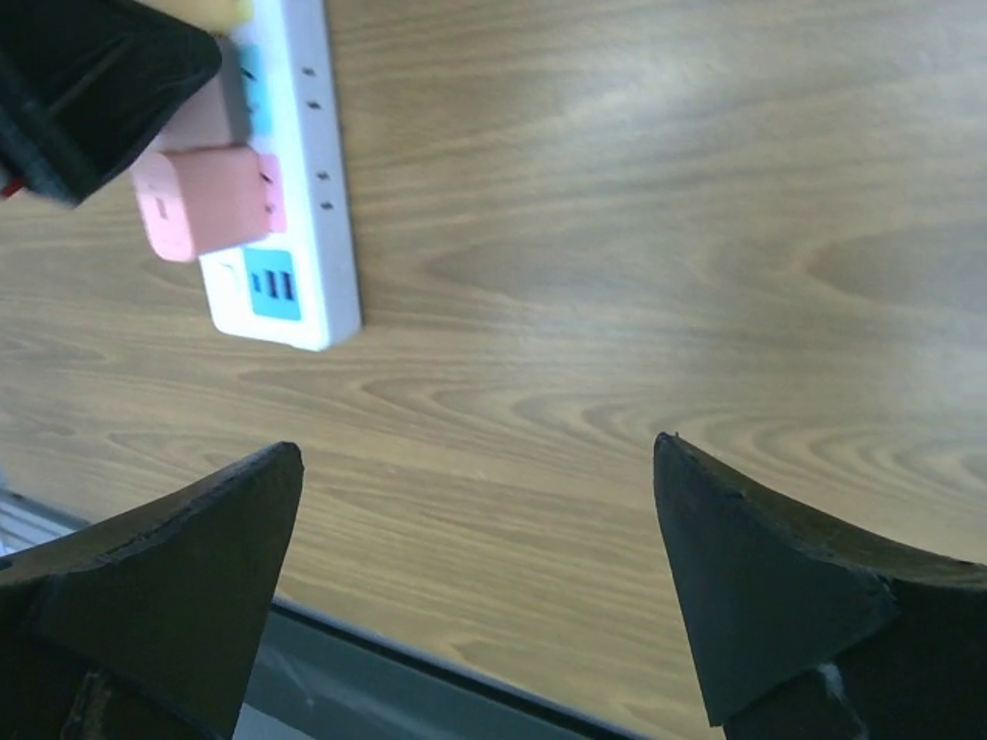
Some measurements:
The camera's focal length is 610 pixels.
Operator: From where this photo was taken, how far away is the pale pink block-shaped USB plug at column 201, row 199? Answer in cm. Round it. Reply in plain English.
Robot: From the viewpoint of this photo, the pale pink block-shaped USB plug at column 201, row 199 is 24 cm away.
Operator: I'd like to know the width of the pale pink block-shaped USB plug at column 201, row 199. Answer in cm. Round it. Reply in plain English.
Robot: The span of the pale pink block-shaped USB plug at column 201, row 199 from edge to edge is 5 cm.
